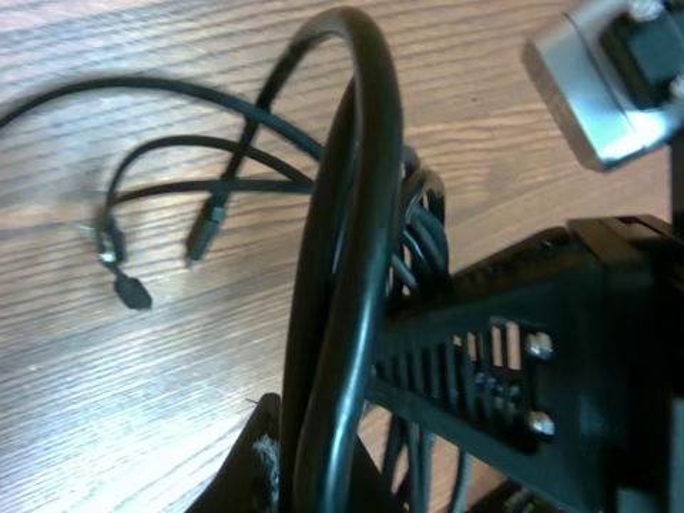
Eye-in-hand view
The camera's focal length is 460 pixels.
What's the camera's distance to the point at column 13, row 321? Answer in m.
Roughly 0.224 metres.
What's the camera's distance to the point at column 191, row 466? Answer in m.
Roughly 0.290 metres.
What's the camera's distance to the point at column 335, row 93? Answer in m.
Roughly 0.315 metres.
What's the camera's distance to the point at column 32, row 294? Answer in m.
Roughly 0.227 metres.
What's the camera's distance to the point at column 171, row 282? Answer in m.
Roughly 0.268 metres.
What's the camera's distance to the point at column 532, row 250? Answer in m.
Roughly 0.138 metres.
